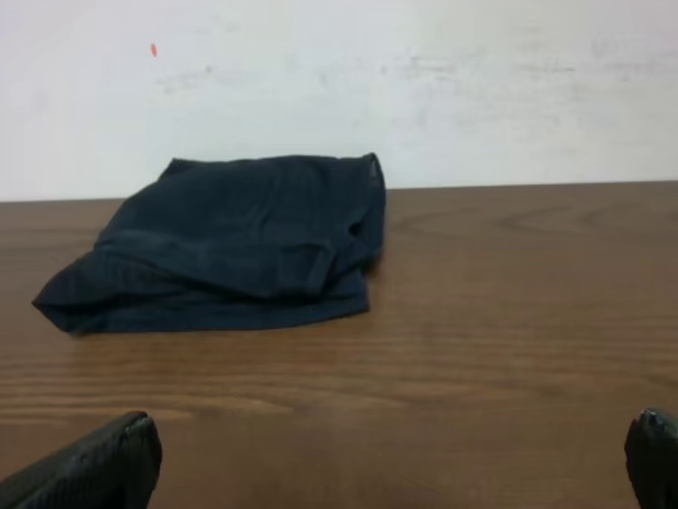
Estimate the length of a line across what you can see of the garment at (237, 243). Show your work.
Physical span ≈ 24.0 cm
Edge pixels: (92, 248), (381, 239)
Apparent span = √((381 - 92)² + (248 - 239)²) = 289 px
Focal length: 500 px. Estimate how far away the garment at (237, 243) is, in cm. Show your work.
Depth = focal length × physical span / apparent span = 500 × 24.0 / 289 = 41.5 cm
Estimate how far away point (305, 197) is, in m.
0.50
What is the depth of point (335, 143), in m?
0.59
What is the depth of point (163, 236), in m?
0.43
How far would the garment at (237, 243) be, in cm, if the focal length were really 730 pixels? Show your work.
Depth = focal length × physical span / apparent span = 730 × 24.0 / 289 = 60.6 cm
